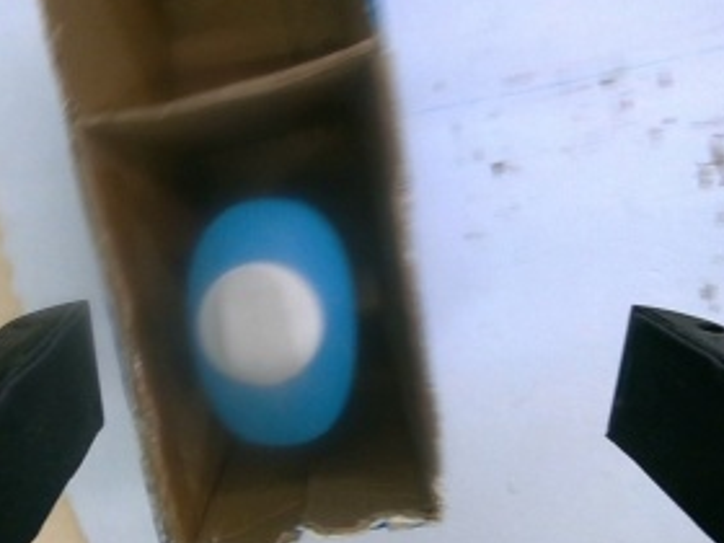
Checking: how far is the bottle from my camera right now? A rough figure will do. Don't use digits. -> fifteen centimetres
What's the depth of the spot at [508, 208] in this frame? A rough figure will do. Don't use digits. -> thirty-four centimetres
I want to know how far the box at [135, 234] is from the camera. A rough figure will do. Don't use digits. -> twenty centimetres
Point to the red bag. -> no red bag visible
